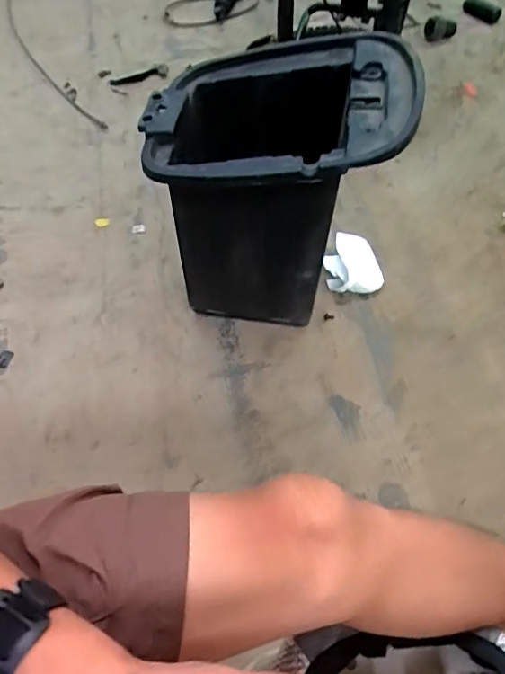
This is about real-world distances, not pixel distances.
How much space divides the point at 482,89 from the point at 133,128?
0.76 meters

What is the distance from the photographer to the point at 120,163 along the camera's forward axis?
3.330ft

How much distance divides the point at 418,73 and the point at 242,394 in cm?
45.8

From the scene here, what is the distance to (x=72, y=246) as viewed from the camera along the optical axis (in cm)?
91.7

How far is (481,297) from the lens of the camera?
0.86 metres

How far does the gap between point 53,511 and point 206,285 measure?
0.43 meters

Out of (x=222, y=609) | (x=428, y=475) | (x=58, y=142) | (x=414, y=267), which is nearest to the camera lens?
(x=222, y=609)

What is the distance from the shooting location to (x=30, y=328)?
85.1 cm

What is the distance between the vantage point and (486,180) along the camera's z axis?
1.01 metres

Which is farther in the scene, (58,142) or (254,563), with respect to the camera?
(58,142)

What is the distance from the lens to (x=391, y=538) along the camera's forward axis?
440mm

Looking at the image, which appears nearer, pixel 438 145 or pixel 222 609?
pixel 222 609

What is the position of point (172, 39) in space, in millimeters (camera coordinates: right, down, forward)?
(-192, -719, 1281)

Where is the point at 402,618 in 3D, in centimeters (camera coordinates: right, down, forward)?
(12.1, 22.7, 42.8)

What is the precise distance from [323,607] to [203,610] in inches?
3.47

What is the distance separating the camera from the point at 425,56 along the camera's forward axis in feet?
4.15

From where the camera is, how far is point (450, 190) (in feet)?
3.26

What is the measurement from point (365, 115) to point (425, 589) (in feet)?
1.52

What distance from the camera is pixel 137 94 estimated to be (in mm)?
1189

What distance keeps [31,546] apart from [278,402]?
17.68 inches

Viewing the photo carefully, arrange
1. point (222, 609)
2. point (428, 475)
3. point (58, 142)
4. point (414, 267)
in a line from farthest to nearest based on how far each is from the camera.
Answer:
point (58, 142) → point (414, 267) → point (428, 475) → point (222, 609)

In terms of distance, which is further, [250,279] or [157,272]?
[157,272]

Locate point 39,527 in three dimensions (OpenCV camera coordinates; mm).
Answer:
(-147, 131, 365)
